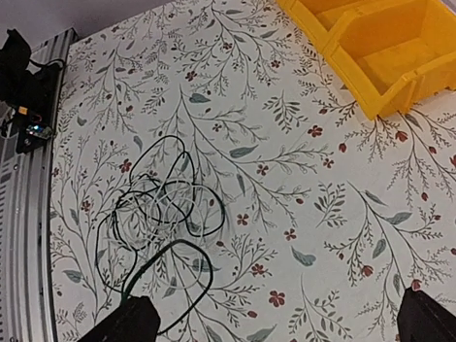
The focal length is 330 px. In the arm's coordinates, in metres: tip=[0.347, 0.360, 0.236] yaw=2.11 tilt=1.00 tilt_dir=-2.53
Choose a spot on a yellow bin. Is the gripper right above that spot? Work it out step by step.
Yellow bin: pixel (398, 48)
Where the gripper would land: (303, 323)
Error right in the image ~ 0.165 m
Error up in the image ~ 0.349 m
Image right, in the arm's axes = (cos(yaw), sin(yaw)) = (cos(2.11), sin(2.11)) = (-0.513, 0.858)
Image up, in the arm's axes = (-sin(yaw), cos(yaw)) = (-0.858, -0.513)
Move = error right * image right + error up * image up = 0.165 * (-0.513, 0.858) + 0.349 * (-0.858, -0.513) = (-0.384, -0.037) m
New position = tip + move = (0.347, 0.360) + (-0.384, -0.037) = (-0.037, 0.323) m
Length of the move = sqrt((-0.384)**2 + (-0.037)**2) = 0.386 m
Lined up (within 0.02 m)? 0.386 >= 0.02, so no
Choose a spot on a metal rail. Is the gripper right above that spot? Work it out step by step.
Metal rail: pixel (22, 305)
Where the gripper would land: (303, 323)
Error right in the image ~ -0.363 m
Error up in the image ~ -0.011 m (as if seen from straight overhead; perspective puts the point's pixel above the landing spot)
Image right, in the arm's axes = (cos(yaw), sin(yaw)) = (cos(2.11), sin(2.11)) = (-0.513, 0.858)
Image up, in the arm's axes = (-sin(yaw), cos(yaw)) = (-0.858, -0.513)
Move = error right * image right + error up * image up = -0.363 * (-0.513, 0.858) + (-0.011) * (-0.858, -0.513) = (0.196, -0.306) m
New position = tip + move = (0.347, 0.360) + (0.196, -0.306) = (0.543, 0.054) m
Length of the move = sqrt(0.196**2 + (-0.306)**2) = 0.363 m
Lined up (within 0.02 m)? 0.363 >= 0.02, so no
